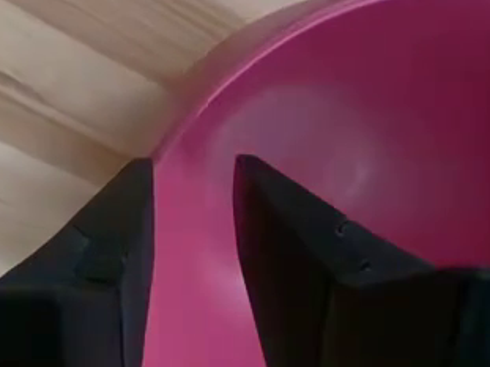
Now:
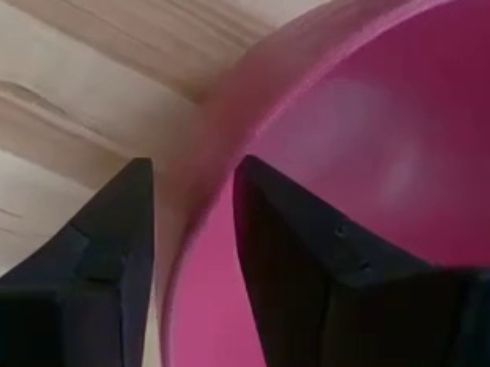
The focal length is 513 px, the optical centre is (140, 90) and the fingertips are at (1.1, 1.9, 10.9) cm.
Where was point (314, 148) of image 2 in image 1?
[282, 137]
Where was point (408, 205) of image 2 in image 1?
[372, 193]
